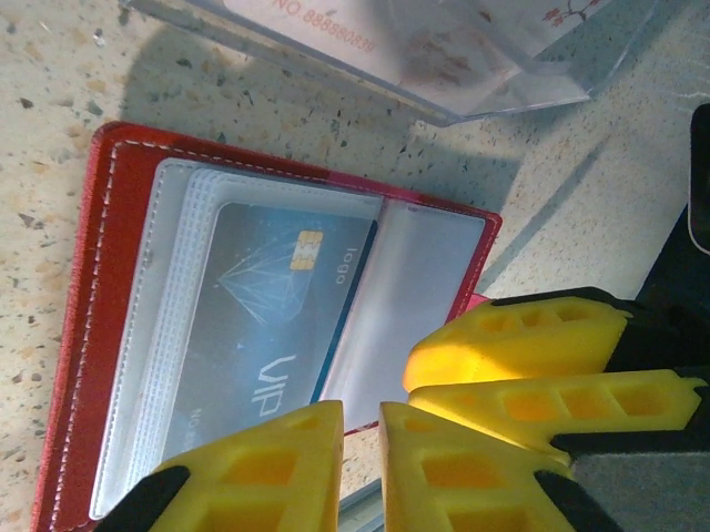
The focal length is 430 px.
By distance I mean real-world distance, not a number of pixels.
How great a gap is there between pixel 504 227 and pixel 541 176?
34 mm

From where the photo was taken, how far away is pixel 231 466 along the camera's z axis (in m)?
0.07

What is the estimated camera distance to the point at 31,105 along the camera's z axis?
0.07 meters

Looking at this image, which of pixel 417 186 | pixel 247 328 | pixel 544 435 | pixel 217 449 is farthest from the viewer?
pixel 417 186

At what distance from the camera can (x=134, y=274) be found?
88 millimetres

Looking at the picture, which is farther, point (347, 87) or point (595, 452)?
point (347, 87)

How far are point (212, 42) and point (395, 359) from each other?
0.429 feet

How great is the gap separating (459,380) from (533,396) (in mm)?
32

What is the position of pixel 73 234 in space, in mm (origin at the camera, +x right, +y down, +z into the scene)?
(-56, -6, 85)

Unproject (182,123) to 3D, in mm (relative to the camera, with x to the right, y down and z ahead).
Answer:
(-36, -30, 90)

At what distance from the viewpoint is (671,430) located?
8.4 centimetres

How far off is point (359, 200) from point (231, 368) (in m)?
0.06

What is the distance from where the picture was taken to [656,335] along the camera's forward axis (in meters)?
0.12

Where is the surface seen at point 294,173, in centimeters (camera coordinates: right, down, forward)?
(-1.5, -2.4, 11.0)

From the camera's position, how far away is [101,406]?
0.316 feet

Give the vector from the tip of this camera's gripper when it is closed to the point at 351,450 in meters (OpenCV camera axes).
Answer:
(-0.003, 0.053, 0.111)

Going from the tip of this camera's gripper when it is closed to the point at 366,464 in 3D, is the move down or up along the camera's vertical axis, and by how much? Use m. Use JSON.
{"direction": "down", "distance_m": 0.069}

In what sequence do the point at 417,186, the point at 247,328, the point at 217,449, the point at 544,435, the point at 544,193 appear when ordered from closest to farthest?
the point at 217,449, the point at 544,435, the point at 247,328, the point at 417,186, the point at 544,193

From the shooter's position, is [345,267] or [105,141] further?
[345,267]

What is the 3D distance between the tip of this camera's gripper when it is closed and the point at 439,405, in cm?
2.2

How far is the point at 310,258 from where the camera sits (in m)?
0.12

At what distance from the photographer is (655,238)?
494 millimetres

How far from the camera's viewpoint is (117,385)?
9.6 centimetres

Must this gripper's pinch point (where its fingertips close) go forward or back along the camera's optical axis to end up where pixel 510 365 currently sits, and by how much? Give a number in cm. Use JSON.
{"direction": "forward", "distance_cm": 3.3}

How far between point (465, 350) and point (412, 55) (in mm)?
86
